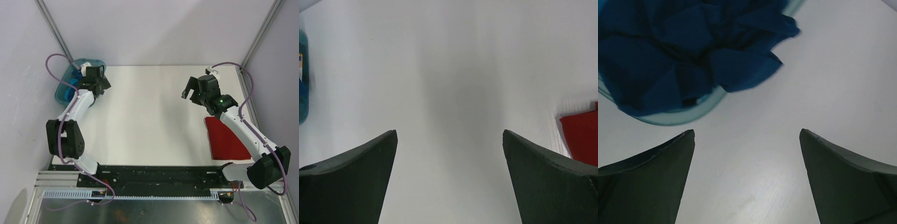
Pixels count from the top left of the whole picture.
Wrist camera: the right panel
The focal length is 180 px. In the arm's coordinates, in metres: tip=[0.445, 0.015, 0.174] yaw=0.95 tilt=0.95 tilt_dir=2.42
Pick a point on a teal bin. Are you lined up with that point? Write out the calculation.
Teal bin: pixel (668, 119)
Where the gripper would land if lowered vertically: (733, 128)
Error right in the picture ≈ -0.085 m
Error up in the picture ≈ 0.014 m
Picture right, in the arm's axes = (cos(yaw), sin(yaw)) = (cos(0.95), sin(0.95)) = (0.582, 0.813)
Picture up, in the arm's axes = (-sin(yaw), cos(yaw)) = (-0.813, 0.582)
Move = error right * picture right + error up * picture up = -0.085 * (0.582, 0.813) + 0.014 * (-0.813, 0.582) = (-0.061, -0.061) m
New position = tip + move = (0.445, 0.015) + (-0.061, -0.061) = (0.384, -0.046) m
Length of the move = sqrt((-0.061)^2 + (-0.061)^2) = 0.086 m
Lined up (within 0.02 m)? 0.086 >= 0.02, so no
